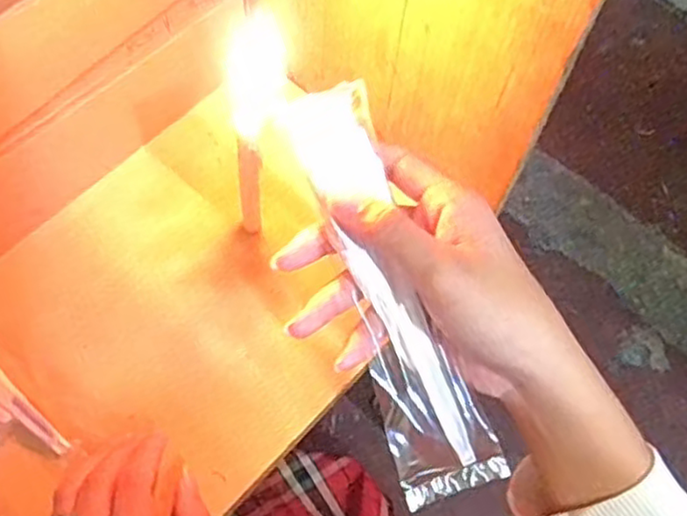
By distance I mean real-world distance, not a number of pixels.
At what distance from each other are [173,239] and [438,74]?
0.651 feet

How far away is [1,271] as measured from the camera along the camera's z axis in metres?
0.425

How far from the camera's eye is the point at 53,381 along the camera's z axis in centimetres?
39.7

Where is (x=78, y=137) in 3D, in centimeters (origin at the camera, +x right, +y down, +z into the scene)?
(-16.9, -7.7, 43.7)

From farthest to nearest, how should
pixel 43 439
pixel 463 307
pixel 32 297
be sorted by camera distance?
pixel 32 297 → pixel 43 439 → pixel 463 307

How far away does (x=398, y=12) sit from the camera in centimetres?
39.4

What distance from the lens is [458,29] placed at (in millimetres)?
370

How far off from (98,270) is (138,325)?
4.8 cm

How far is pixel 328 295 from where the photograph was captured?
314 millimetres

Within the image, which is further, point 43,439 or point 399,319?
point 43,439

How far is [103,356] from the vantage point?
0.410 meters

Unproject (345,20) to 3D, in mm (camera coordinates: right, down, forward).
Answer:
(1, -147, 430)

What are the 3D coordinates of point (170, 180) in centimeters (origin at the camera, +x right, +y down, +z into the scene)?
(-12.0, -5.3, 47.4)

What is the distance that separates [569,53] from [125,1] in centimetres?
25.6

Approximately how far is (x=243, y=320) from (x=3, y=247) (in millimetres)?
160

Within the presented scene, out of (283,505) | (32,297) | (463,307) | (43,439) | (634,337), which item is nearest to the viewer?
(463,307)

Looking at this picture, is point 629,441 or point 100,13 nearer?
point 629,441

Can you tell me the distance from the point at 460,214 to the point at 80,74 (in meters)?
0.254

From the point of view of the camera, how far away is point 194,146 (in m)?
0.483

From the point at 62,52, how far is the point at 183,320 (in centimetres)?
17.3

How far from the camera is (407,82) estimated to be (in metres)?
0.428

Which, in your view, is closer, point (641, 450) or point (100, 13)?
point (641, 450)

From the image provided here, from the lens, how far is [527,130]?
389 millimetres
